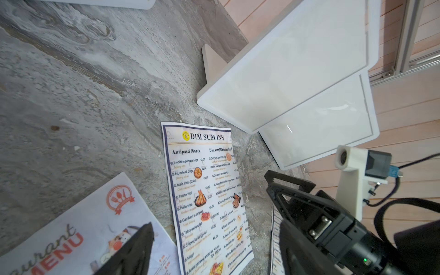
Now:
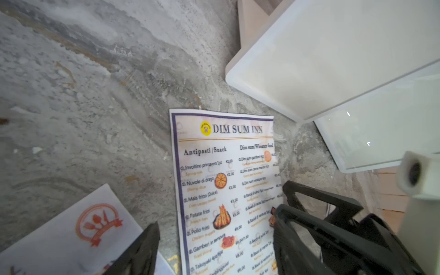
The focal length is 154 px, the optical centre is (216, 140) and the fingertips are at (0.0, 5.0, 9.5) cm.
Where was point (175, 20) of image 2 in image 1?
[161, 62]
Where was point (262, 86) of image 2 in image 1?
[223, 107]
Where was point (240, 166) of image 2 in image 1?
[210, 163]
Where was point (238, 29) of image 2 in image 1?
[203, 68]
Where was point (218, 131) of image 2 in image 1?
[194, 138]
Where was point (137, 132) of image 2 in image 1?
[140, 137]
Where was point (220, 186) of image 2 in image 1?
[198, 177]
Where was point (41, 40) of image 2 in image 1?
[77, 75]
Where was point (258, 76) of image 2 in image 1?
[220, 100]
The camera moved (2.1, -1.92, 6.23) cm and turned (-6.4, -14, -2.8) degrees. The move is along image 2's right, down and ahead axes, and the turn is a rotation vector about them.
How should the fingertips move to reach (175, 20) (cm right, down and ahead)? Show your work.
Match in image 1: (161, 62)
Lens distortion: small
Without the rotation = (161, 62) rotated by (6.4, 14, 2.8) degrees = (203, 42)
Disparity in x = 203 - 175 = 28 px
Pixels from centre = 203 - 216 = -13 px
Depth = (focal length * move right - pixels from centre * move ahead) / disparity = (154 * 2.1 - (-13) * 6.23) / 28 = (323.4 - (-80.99)) / 28 = 404.39 / 28 = 14.4 cm
Right of the camera ~ -3.8 cm
Down from the camera ~ -10.5 cm
From the fingertips = (right, down, depth) - fingertips = (-3.8, -10.5, 14.4) - (0.0, 5.0, 9.5) = (-3.8, -15.5, 4.9) cm
Is that point where the fingertips would close? no
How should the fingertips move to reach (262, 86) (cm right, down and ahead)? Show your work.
Match in image 1: (223, 107)
Lens distortion: small
Without the rotation = (223, 107) rotated by (6.4, 14, 2.8) degrees = (265, 88)
Disparity in x = 265 - 262 = 3 px, too small to triangulate
Estimated depth ~ 17.5 cm
Right of the camera ~ 5.3 cm
Down from the camera ~ -5.8 cm
From the fingertips = (right, down, depth) - fingertips = (5.3, -5.8, 17.5) - (0.0, 5.0, 9.5) = (5.3, -10.8, 8.0) cm
Is that point where the fingertips would close? no
